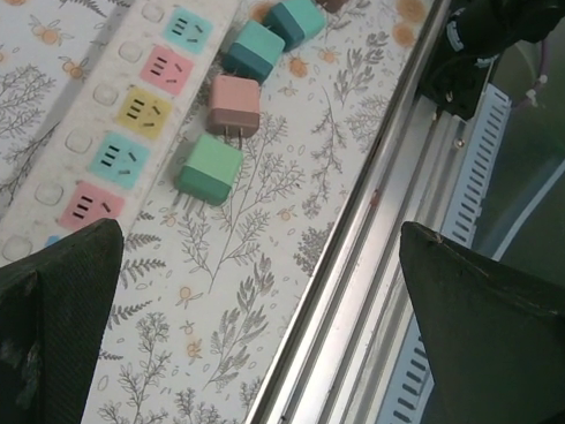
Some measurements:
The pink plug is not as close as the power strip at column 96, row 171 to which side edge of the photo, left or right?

Left

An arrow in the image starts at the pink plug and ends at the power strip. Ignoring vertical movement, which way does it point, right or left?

Left

